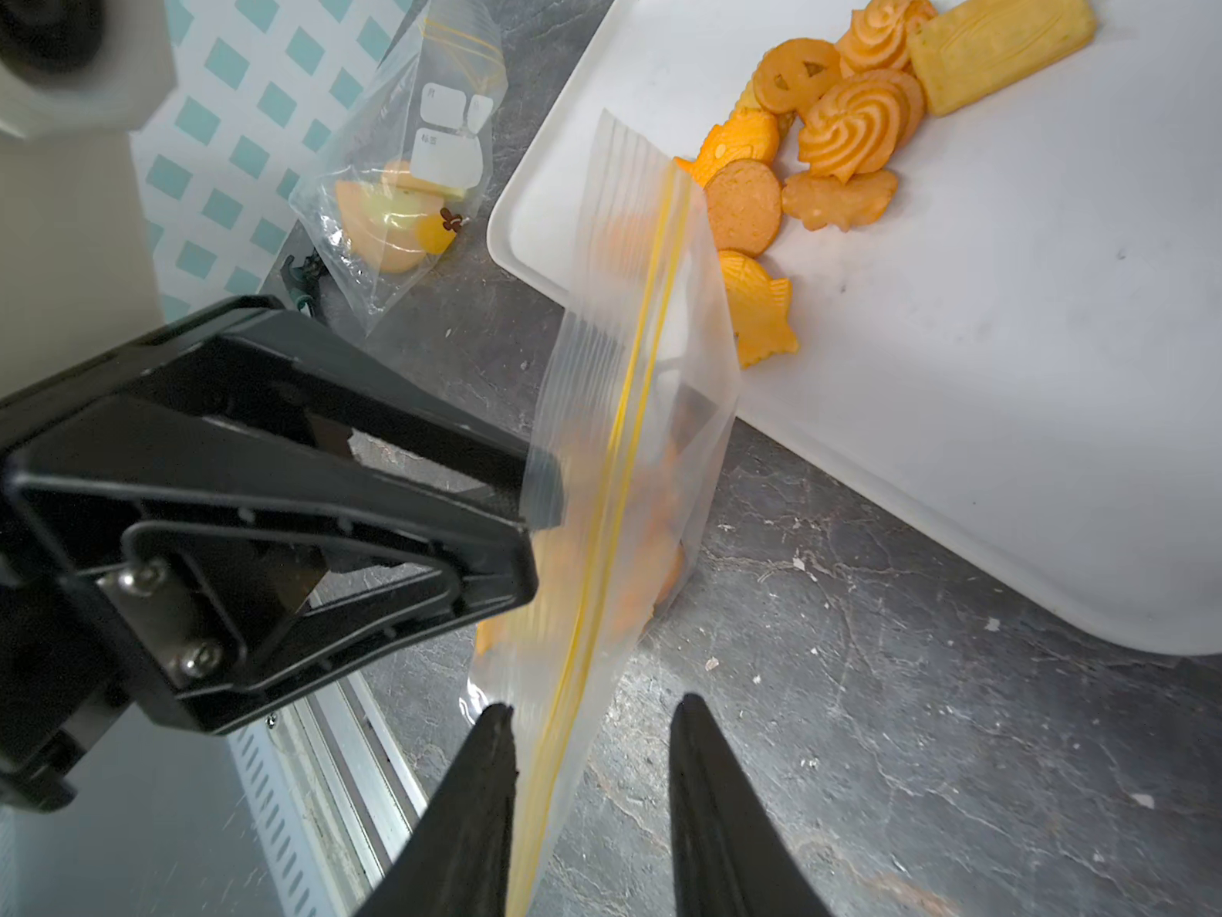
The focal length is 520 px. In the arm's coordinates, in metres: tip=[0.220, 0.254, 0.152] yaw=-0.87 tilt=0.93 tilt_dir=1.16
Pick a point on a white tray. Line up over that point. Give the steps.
White tray: at (1062, 371)
Where the gripper would land: (764, 693)
Offset right in the image ≈ 0.115 m
Offset up in the image ≈ 0.104 m
Image right, in the arm's axes = (cos(yaw), sin(yaw)) = (cos(-0.87), sin(-0.87)) = (0.645, -0.764)
Image up, in the arm's axes = (-sin(yaw), cos(yaw)) = (0.764, 0.645)
Move = offset right × image right + offset up × image up = 0.115 × (0.645, -0.764) + 0.104 × (0.764, 0.645) = (0.154, -0.021) m
Goal = tip + move = (0.220, 0.254) + (0.154, -0.021) = (0.374, 0.233) m
Length of the move = √(0.154² + (-0.021)²) = 0.155 m
Lined up before moving (within 0.02 m)? 0.155 ≥ 0.02, so no
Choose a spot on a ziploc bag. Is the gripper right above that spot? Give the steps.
Ziploc bag: at (389, 197)
Where the gripper would land: (764, 693)
Offset right in the image ≈ -0.192 m
Offset up in the image ≈ 0.268 m
Image right, in the arm's axes = (cos(yaw), sin(yaw)) = (cos(-0.87), sin(-0.87)) = (0.645, -0.764)
Image up, in the arm's axes = (-sin(yaw), cos(yaw)) = (0.764, 0.645)
Move = offset right × image right + offset up × image up = -0.192 × (0.645, -0.764) + 0.268 × (0.764, 0.645) = (0.081, 0.320) m
Goal = tip + move = (0.220, 0.254) + (0.081, 0.320) = (0.301, 0.574) m
Length of the move = √(0.081² + 0.320²) = 0.330 m
Lined up (within 0.02 m)? 0.330 ≥ 0.02, so no
